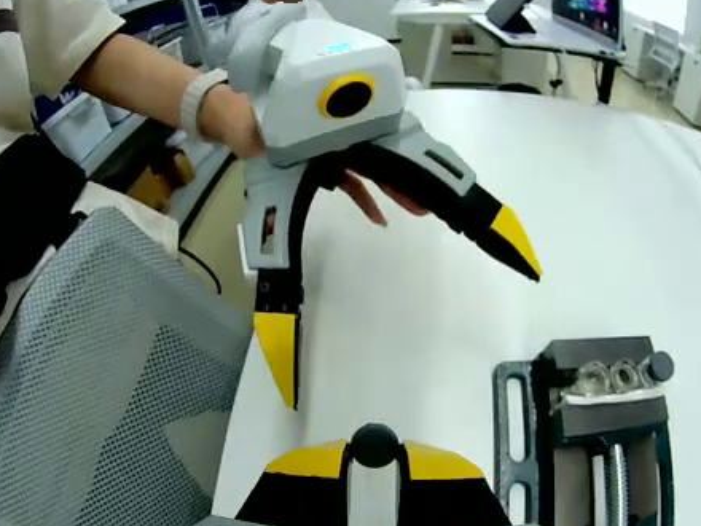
Taking depth into account, the point at x=497, y=485 and the small black rubber stopper near x=373, y=440 are 11.0 centimetres apart.
From the camera, the point at x=497, y=485 is more distant than the small black rubber stopper near x=373, y=440 by 4.1 centimetres.
The point at x=330, y=302 has a depth from the camera of 27.2 centimetres.
The range from the camera to the point at x=615, y=506 is 10.1 centimetres.
The difference in camera distance, the point at x=223, y=227 minus the point at x=615, y=208, is 136.2 centimetres.
Measured from the camera, the point at x=518, y=306 is 23.7 centimetres away.
Measured from the camera, the point at x=445, y=225 is 30.8 centimetres away.
